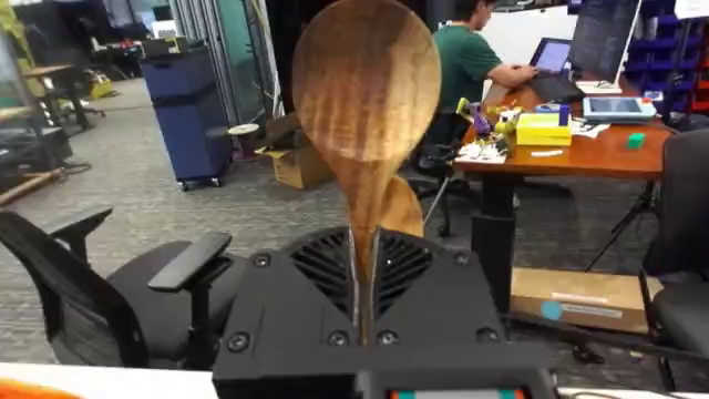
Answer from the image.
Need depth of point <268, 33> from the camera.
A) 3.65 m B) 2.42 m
A
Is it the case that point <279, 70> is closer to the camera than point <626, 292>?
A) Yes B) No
B
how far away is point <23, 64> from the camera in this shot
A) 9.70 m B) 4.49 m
B
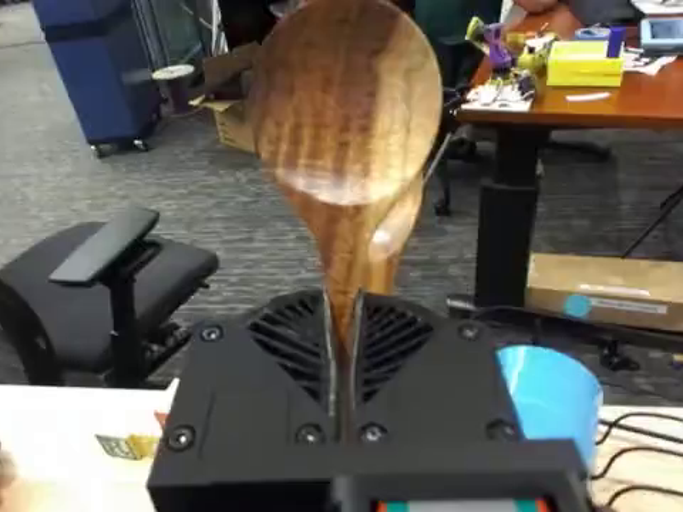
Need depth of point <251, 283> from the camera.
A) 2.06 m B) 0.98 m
A
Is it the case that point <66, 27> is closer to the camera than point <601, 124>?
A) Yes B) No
B
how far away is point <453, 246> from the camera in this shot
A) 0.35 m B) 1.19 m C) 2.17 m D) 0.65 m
C
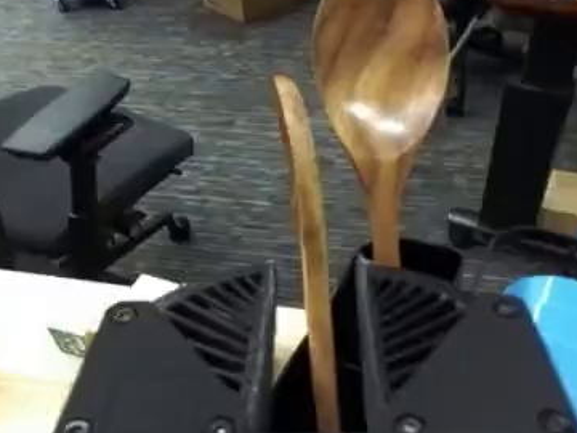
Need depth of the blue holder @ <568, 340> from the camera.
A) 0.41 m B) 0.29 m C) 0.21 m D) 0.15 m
B
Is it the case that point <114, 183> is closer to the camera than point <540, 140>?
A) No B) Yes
B
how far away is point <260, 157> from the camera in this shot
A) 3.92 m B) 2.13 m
B
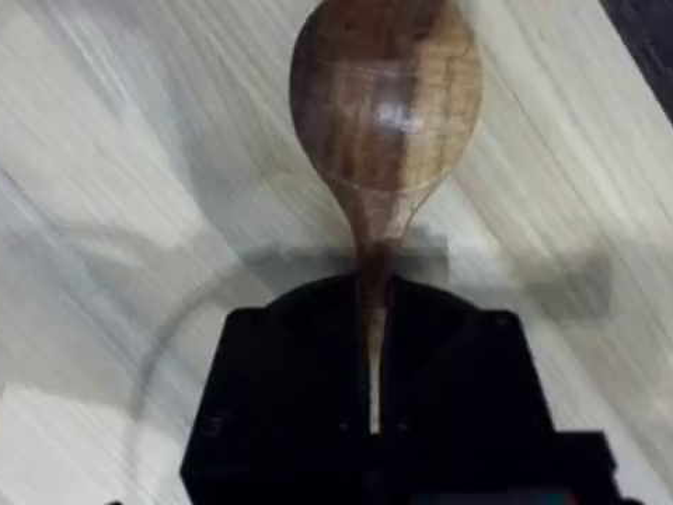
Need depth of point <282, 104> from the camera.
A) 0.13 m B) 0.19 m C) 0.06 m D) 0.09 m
B
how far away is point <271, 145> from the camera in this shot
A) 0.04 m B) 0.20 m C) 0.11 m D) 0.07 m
B
